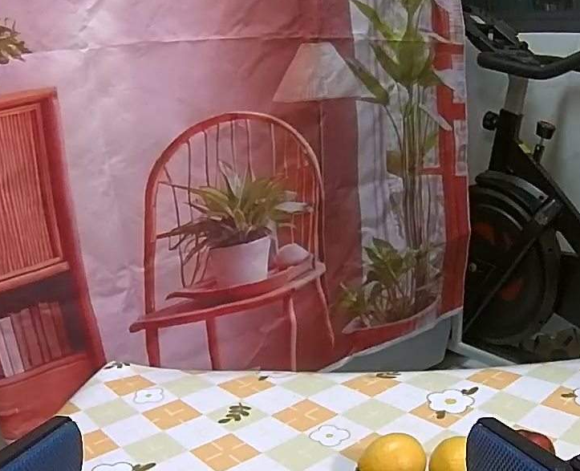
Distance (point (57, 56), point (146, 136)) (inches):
8.2
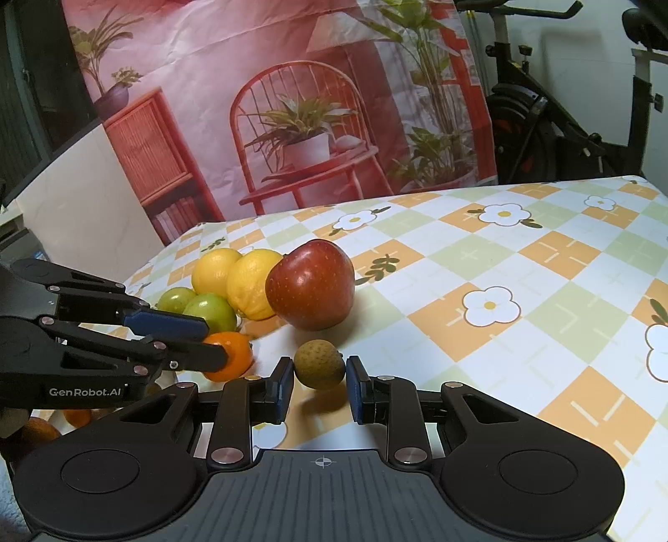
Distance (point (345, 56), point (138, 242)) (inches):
40.6
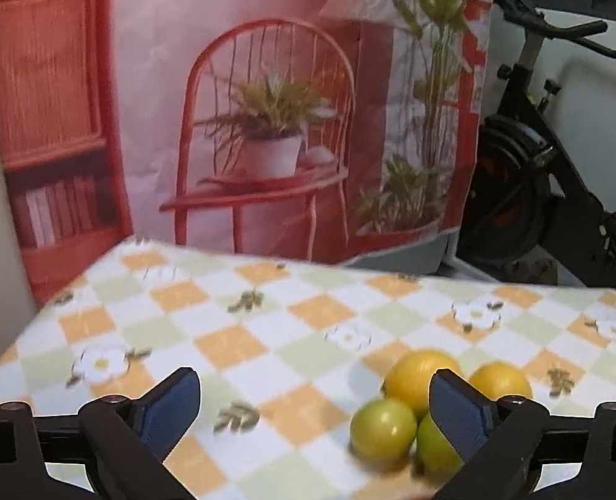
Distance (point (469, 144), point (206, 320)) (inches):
43.4
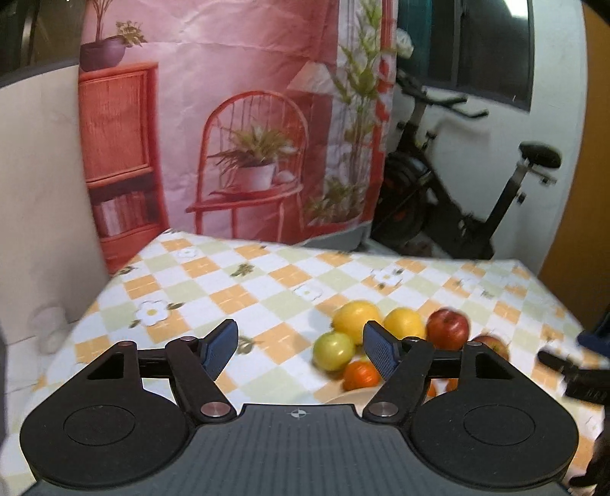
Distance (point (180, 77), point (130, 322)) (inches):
24.6
